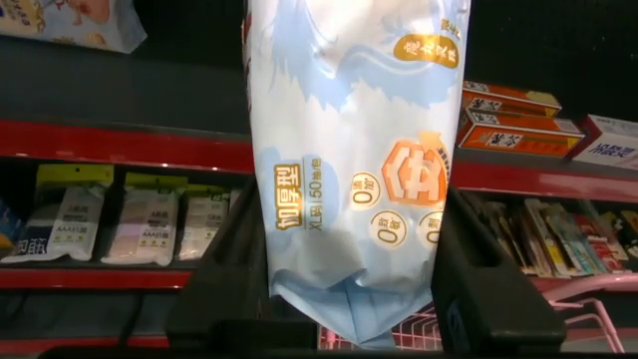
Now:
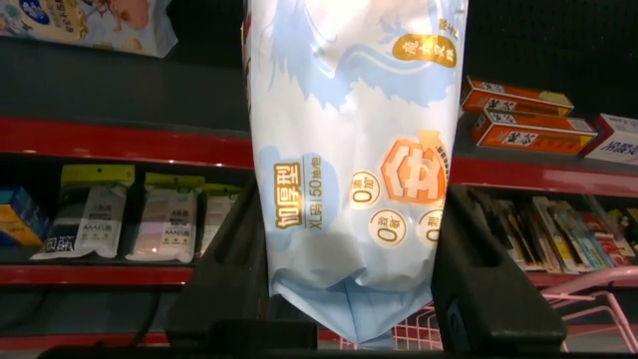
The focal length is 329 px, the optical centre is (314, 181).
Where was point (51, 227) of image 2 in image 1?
[23, 229]
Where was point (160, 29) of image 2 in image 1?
[126, 23]
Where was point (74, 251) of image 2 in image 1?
[46, 254]
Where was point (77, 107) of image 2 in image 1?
[29, 104]
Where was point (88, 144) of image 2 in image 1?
[41, 144]
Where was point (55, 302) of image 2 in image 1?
[34, 305]
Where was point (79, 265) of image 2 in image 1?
[51, 268]
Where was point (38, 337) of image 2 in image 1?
[15, 341]
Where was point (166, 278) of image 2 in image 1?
[143, 282]
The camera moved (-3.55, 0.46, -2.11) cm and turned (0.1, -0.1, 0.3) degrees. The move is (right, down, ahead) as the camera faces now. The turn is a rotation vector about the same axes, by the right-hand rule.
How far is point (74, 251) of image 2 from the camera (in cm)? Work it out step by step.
In image 1: (46, 254)
Lens distortion: small
Without the rotation = (46, 254) rotated by (-0.1, 0.1, -0.3) degrees = (47, 256)
Shift in x = 47 - 74 = -27 px
Pixels from centre = 47 - 314 = -267 px
Depth = (focal length · move right - pixels from centre · move ahead) / shift = (329 · (-3.55) - (-267) · (-2.11)) / (-27) = (-1167.95 - 563.37) / (-27) = -1731.32 / (-27) = 64.1 cm
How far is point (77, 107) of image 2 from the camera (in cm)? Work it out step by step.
In image 1: (29, 104)
Lens distortion: small
Without the rotation = (29, 104) rotated by (-0.1, 0.1, -0.3) degrees = (30, 106)
Shift in x = 30 - 77 = -47 px
Pixels from centre = 30 - 314 = -284 px
Depth = (focal length · move right - pixels from centre · move ahead) / shift = (329 · (-3.55) - (-284) · (-2.11)) / (-47) = (-1167.95 - 599.24) / (-47) = -1767.19 / (-47) = 37.6 cm
